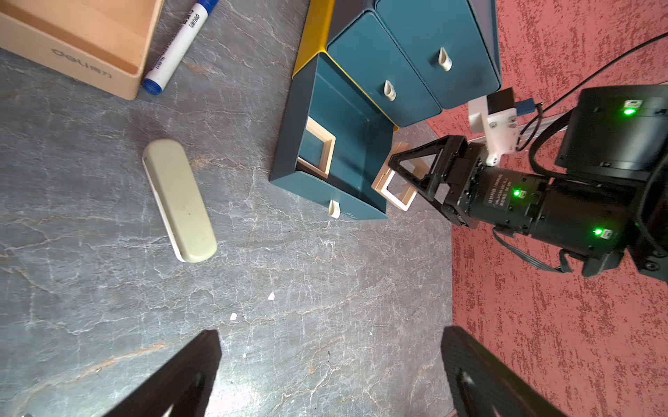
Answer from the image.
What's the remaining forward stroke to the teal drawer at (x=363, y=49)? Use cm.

about 27.4 centimeters

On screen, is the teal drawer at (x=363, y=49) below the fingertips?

no

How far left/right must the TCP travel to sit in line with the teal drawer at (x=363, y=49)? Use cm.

right: 3.9 centimeters

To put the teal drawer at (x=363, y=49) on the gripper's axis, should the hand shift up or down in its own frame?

up

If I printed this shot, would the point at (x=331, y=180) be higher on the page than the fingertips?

yes

